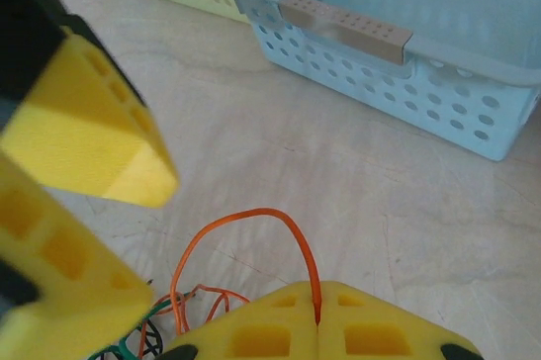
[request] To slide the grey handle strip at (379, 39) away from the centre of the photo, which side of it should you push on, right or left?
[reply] left
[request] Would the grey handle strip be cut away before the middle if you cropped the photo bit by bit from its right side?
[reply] yes
